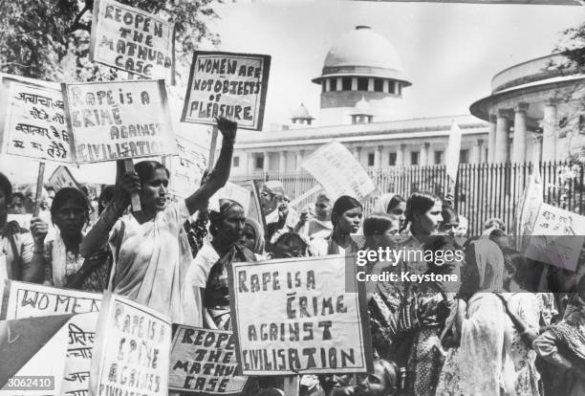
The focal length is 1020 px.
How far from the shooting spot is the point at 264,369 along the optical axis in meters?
5.35

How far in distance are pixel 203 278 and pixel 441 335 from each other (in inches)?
59.1

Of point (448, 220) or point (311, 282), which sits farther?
point (448, 220)

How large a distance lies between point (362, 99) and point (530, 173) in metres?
1.33

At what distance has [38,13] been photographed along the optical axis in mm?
12484

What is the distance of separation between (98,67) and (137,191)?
697 cm

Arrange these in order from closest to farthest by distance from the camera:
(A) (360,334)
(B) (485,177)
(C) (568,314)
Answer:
(A) (360,334)
(C) (568,314)
(B) (485,177)

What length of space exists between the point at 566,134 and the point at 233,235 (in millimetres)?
2675

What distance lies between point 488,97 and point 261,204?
1774 mm

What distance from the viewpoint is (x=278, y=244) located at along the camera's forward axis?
639cm

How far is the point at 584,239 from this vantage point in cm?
664

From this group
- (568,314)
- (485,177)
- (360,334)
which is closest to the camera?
(360,334)

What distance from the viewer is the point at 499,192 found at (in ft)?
26.5

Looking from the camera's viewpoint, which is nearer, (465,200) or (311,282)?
(311,282)

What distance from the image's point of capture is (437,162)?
25.8 ft

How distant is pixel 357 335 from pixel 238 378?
901mm

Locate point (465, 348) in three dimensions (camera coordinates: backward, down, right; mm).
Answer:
(-6191, 913, 1047)

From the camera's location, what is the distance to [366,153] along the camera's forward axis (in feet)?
24.2

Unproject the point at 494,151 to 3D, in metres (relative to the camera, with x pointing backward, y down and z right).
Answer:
(-7.17, -0.33, 1.42)

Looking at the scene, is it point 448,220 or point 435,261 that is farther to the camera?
point 448,220

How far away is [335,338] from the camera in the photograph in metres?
5.27

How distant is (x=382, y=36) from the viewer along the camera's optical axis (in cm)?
628

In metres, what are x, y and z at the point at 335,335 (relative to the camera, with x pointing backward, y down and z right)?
(-5.27, 0.71, 0.22)
